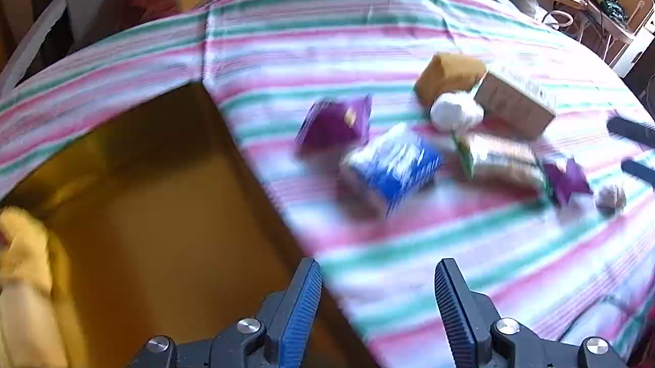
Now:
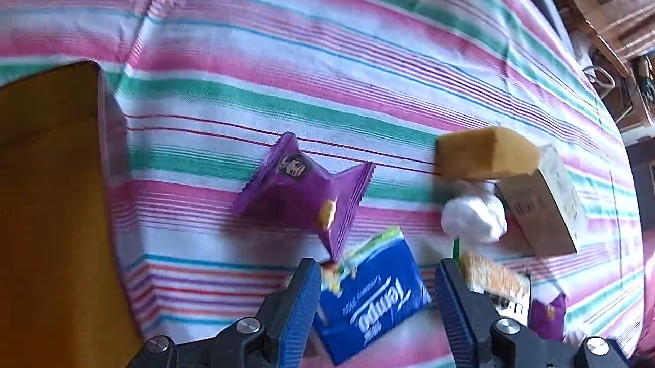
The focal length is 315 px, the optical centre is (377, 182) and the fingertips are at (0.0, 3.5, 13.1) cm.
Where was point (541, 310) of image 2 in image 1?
[554, 169]
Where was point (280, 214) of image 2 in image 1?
[327, 135]
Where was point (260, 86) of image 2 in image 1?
[291, 87]
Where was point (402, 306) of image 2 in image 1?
[421, 161]
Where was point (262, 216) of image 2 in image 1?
[316, 142]
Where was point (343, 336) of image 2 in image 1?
[385, 186]
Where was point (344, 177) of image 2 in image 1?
[358, 102]
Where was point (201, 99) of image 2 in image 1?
[259, 102]
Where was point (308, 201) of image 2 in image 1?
[338, 115]
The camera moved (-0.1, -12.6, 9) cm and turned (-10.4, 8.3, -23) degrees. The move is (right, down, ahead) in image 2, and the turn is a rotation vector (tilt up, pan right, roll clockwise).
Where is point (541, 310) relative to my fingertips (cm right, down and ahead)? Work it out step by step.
Match in image 1: (554, 169)
Lens distortion: too large to triangulate
Depth ≈ 24.7 cm
Right of the camera ≈ 15.3 cm
Down from the camera ≈ 11.9 cm
Offset = (right, down, depth) - fingertips = (15.3, 11.9, 24.7) - (0.0, 3.5, 13.1) = (15.3, 8.4, 11.6) cm
Between the fingers? no
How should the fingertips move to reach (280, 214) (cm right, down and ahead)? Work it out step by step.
Match in image 1: (327, 135)
Lens distortion: small
With the camera's turn undone = (327, 135) rotated by (10.4, -8.3, 23) degrees = (313, 46)
Parallax in y = 46 - 214 = -168 px
Pixels from centre = 46 - 182 = -136 px
Depth = (focal length * move down - pixels from centre * move ahead) / parallax = (315 * (-12.6) - (-136) * 9) / (-168) = (-3969 - (-1224)) / (-168) = -2745 / (-168) = 16.3 cm
Right of the camera ≈ -5.2 cm
Down from the camera ≈ 1.7 cm
Offset = (right, down, depth) - fingertips = (-5.2, 1.7, 16.3) - (0.0, 3.5, 13.1) = (-5.2, -1.8, 3.2) cm
Between the fingers? no
